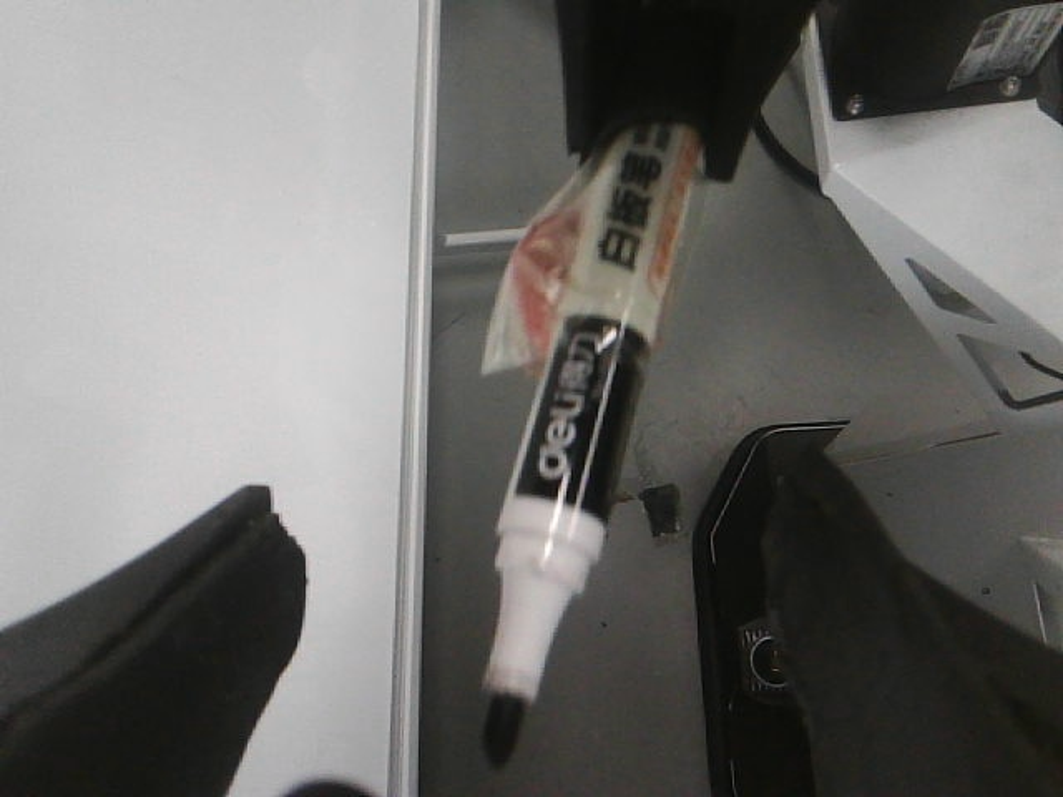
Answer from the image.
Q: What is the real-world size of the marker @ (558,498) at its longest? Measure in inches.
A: Roughly 3.9 in.
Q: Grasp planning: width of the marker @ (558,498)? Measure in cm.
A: Roughly 1.5 cm.
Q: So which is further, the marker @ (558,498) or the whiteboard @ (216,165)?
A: The whiteboard.
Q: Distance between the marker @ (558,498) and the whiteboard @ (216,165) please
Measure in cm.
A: Roughly 34.7 cm.
